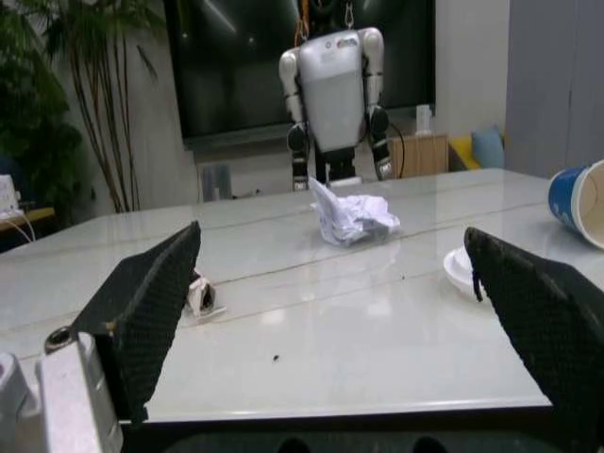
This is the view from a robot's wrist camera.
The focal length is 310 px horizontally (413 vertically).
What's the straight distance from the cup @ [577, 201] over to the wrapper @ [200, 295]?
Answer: around 17.7 inches
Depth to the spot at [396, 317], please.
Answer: around 11.4 inches
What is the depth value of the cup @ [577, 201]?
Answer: around 14.2 inches
